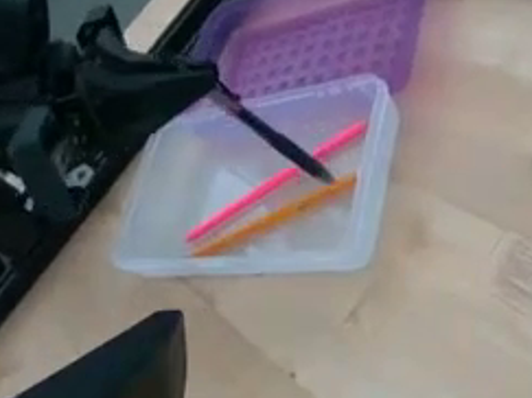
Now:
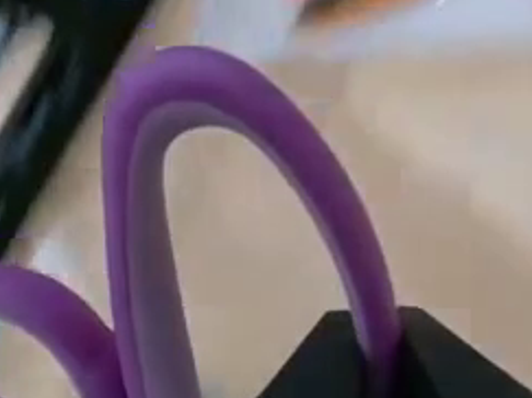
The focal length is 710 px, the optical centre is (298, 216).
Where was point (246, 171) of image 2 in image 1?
hidden
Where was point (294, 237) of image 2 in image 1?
out of view
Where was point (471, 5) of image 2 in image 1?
[307, 245]
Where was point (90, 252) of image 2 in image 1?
out of view
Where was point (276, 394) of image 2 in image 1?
on the gripper
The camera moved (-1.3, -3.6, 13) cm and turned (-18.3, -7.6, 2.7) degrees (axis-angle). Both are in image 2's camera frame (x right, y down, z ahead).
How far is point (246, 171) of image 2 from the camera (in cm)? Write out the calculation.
In image 1: hidden, so can't triangulate
Depth by eye ≈ 39.2 cm
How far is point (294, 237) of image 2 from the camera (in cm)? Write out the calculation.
In image 1: out of view, so can't triangulate
Depth by eye ≈ 35.7 cm
